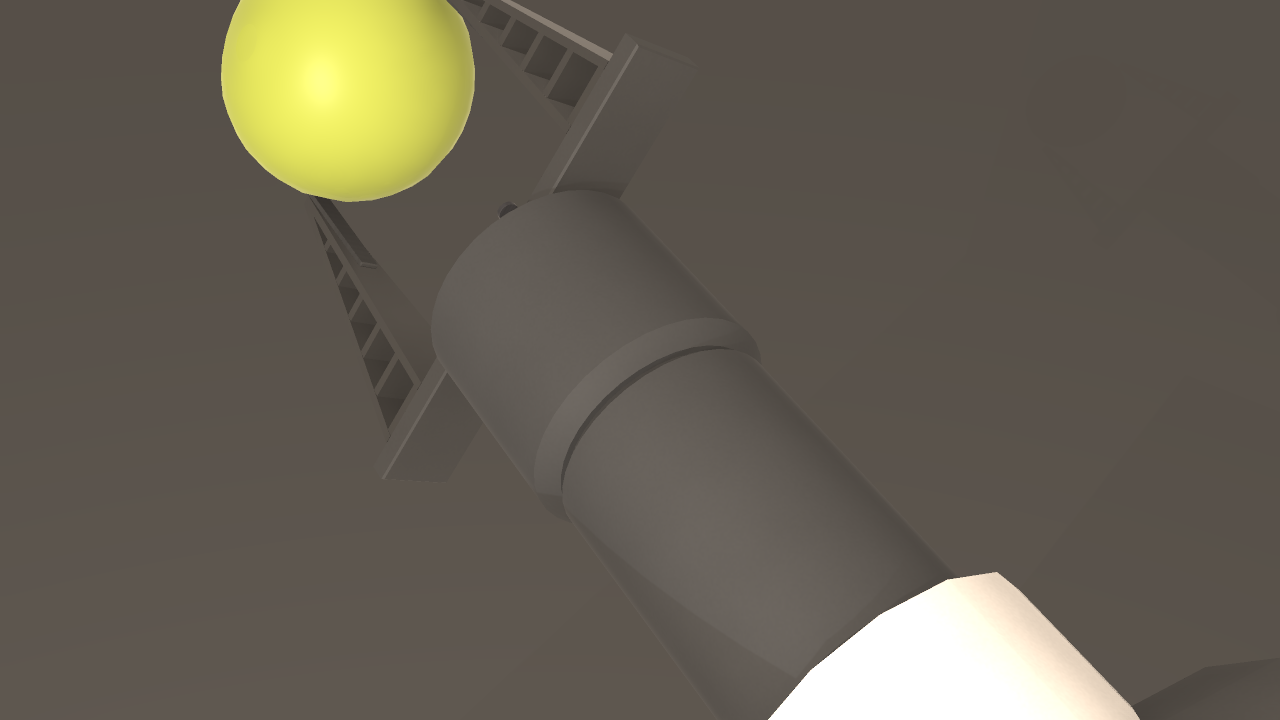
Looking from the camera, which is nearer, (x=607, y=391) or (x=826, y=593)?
(x=826, y=593)

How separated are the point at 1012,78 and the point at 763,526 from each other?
250.2cm

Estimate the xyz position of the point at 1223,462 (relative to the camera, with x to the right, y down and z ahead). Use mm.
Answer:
(725, 127, 1797)

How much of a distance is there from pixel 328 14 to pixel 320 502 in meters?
1.408

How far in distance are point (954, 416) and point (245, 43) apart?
1.570 m

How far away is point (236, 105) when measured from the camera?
1.294 feet

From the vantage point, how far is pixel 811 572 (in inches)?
10.41

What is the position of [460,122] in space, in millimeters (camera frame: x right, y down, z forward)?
(-51, -67, 407)

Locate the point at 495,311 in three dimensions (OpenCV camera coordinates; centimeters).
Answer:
(-3.2, -1.1, 31.9)

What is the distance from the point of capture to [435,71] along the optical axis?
39.0 cm

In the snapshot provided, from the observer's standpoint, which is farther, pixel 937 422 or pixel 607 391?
pixel 937 422

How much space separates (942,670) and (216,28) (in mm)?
2758

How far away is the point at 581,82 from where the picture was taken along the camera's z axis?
0.350 m

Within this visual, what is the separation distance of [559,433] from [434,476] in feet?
0.290

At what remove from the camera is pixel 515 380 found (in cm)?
31.2

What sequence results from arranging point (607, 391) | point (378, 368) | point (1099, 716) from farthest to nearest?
point (378, 368), point (607, 391), point (1099, 716)

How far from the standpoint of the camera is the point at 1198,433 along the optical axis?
1.841 metres

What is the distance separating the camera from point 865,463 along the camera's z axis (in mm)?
1791

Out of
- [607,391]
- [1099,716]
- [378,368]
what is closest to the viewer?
[1099,716]

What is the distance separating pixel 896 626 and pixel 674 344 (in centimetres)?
8.3

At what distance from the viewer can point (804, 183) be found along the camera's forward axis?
2.326 meters

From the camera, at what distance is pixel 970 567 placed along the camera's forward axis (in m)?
1.651
